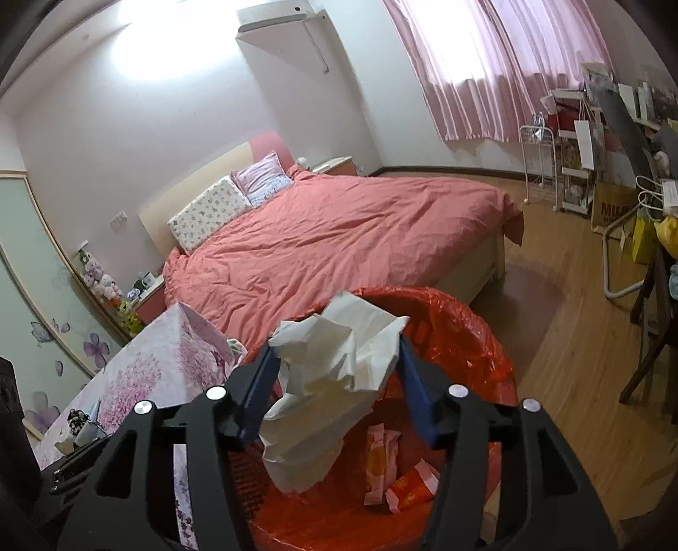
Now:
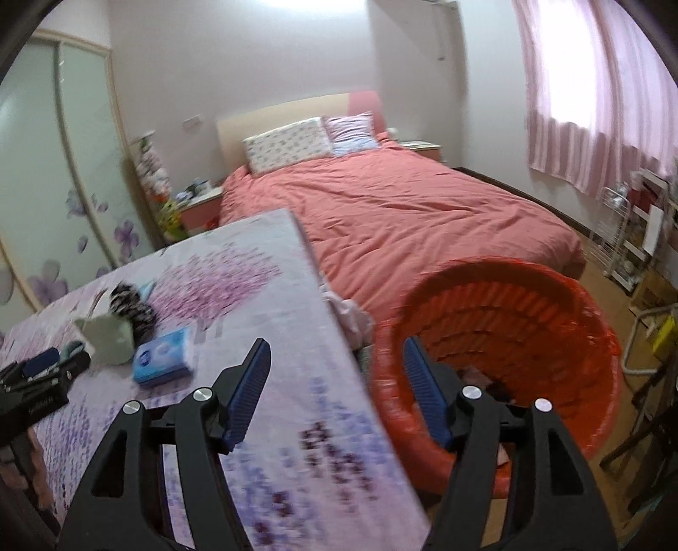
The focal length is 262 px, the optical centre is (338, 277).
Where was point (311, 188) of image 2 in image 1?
[234, 251]
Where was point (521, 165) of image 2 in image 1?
[436, 141]
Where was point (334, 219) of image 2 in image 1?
[254, 278]
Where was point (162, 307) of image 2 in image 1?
[104, 421]
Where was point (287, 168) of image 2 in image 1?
[214, 236]
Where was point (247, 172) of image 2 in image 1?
[180, 252]
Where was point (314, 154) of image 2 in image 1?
[234, 213]
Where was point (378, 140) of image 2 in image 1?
[290, 175]
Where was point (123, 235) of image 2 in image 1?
[93, 348]
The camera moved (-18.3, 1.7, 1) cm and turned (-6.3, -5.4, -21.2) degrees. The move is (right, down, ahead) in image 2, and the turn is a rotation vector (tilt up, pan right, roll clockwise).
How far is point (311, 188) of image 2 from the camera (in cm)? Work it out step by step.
Same point in image 1: (234, 251)
Lens distortion: too large to triangulate
Depth ≈ 141.6 cm
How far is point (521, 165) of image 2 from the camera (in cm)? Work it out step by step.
Same point in image 1: (436, 141)
Lens distortion: too large to triangulate
Depth ≈ 192.5 cm
